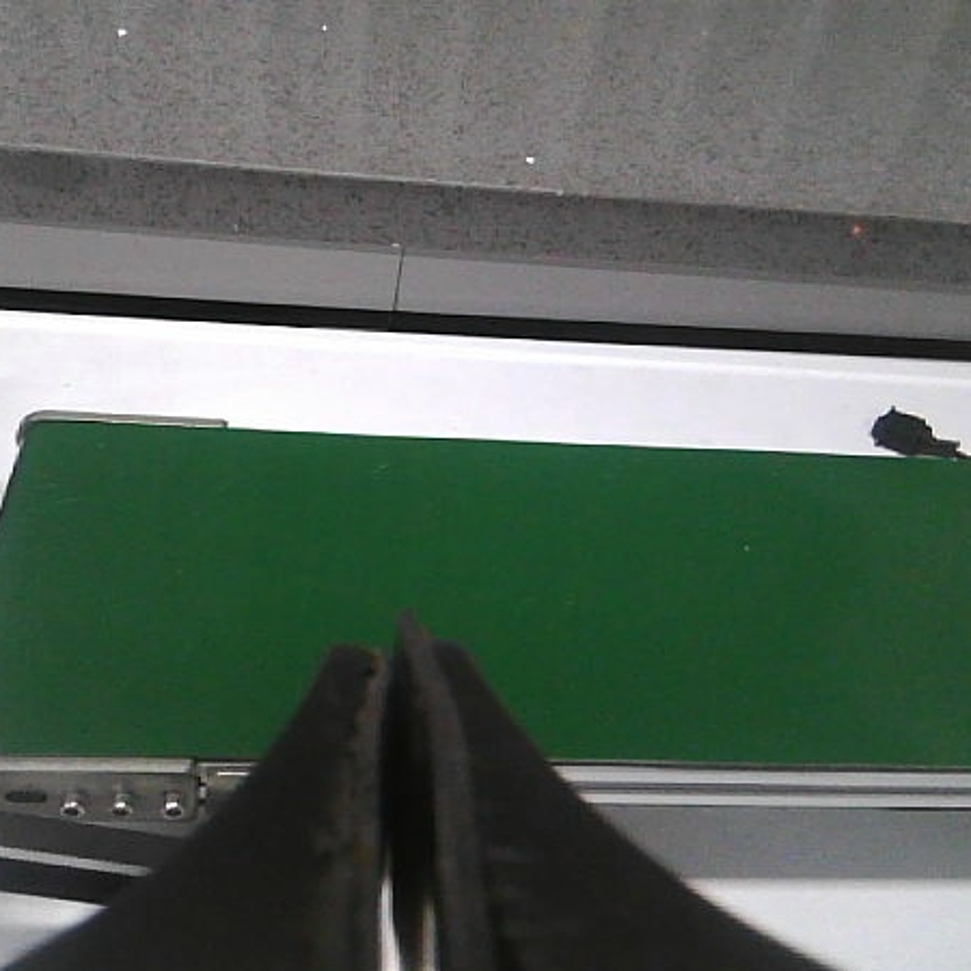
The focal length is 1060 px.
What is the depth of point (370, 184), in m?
0.538
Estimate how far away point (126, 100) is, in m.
0.565
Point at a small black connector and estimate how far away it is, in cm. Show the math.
Location: (903, 432)
Endpoints: (875, 424), (960, 450)
Size in pixels = √((960 − 875)² + (450 − 424)²) = 89 px
Physical size ≈ 4.6 cm
Depth = focal length × physical size ÷ size in pixels = 1060 × 4.6 ÷ 89 = 54.8 cm
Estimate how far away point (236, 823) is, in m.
0.076
